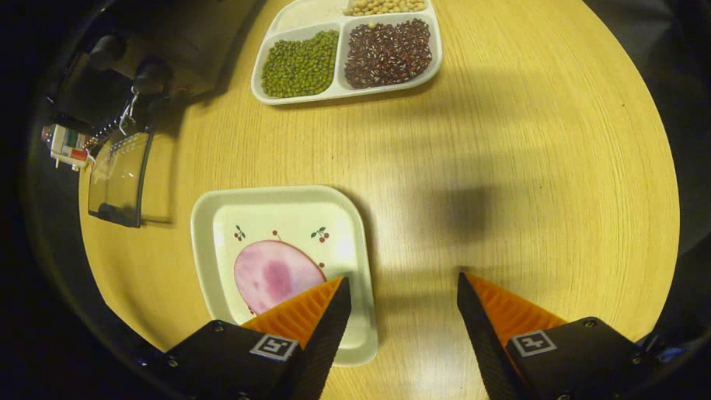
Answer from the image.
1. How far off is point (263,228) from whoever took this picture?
17.9 cm
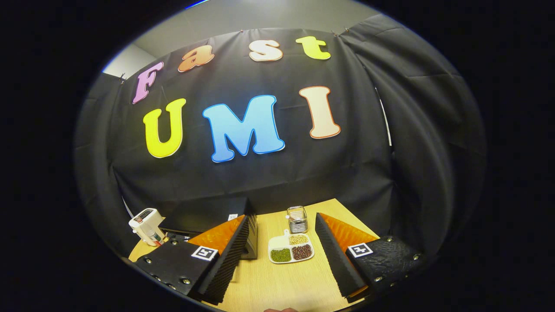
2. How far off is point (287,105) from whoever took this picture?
65.2 cm
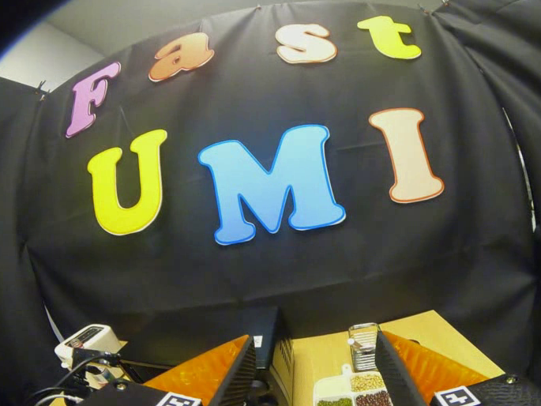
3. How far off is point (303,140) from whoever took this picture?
68.5 cm
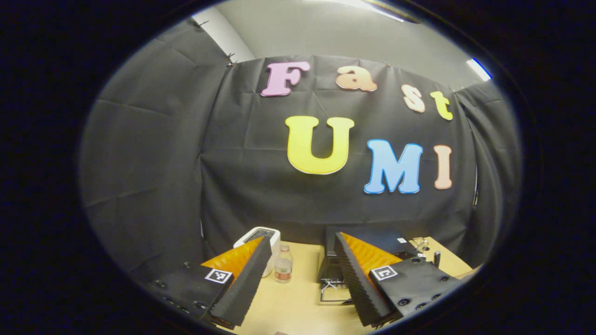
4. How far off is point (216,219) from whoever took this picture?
74.9 cm
